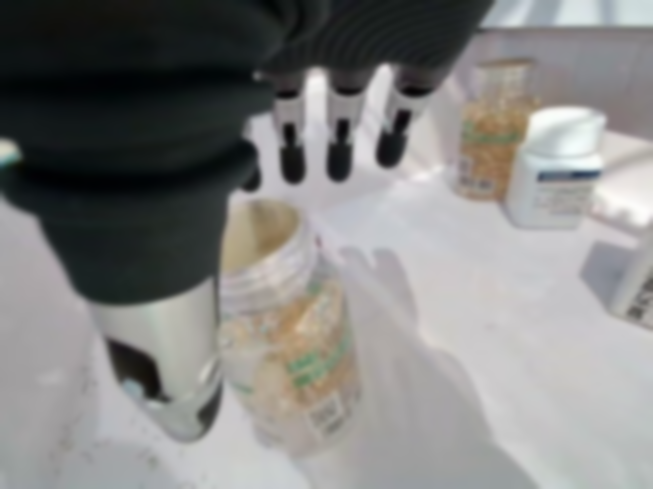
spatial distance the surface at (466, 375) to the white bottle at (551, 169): 13.4 cm
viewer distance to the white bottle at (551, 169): 18.7 cm
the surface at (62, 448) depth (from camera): 15.6 cm
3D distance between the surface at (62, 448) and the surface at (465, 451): 19.1 cm
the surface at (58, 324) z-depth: 19.0 cm
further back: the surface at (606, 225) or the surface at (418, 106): the surface at (606, 225)
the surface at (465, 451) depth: 12.4 cm
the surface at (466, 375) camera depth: 14.7 cm
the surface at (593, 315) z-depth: 15.5 cm
